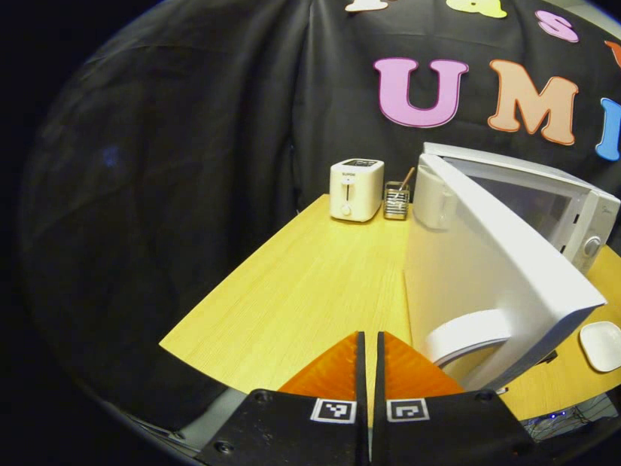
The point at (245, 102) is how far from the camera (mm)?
Somewhere near 614 millimetres.
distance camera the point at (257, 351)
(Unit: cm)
Close to 29.9 centimetres.
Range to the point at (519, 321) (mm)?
I'd say 64 millimetres.
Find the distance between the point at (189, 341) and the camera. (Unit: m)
Its depth is about 0.307 metres.
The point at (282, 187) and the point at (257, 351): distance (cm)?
Estimated: 72.7 centimetres.
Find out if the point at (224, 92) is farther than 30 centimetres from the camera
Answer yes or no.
yes
